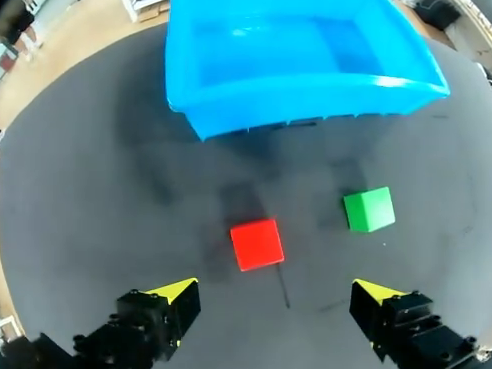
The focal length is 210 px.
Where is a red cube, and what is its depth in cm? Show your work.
Pixel: (256, 244)
Edge pixels: (235, 250), (279, 238)
Span in the image = √((279 − 235)² + (250 − 238)²) = 46 px
Physical span ≈ 3.0 cm
Distance = focal length × physical span / span in the image = 210 × 3.0 / 46 = 13.7 cm
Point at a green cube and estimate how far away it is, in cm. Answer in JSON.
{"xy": [370, 210], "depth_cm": 14.5}
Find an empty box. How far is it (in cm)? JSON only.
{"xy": [246, 111], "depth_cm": 12.5}
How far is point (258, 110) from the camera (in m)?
0.128
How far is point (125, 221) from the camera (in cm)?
14.4
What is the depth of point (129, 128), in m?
0.148
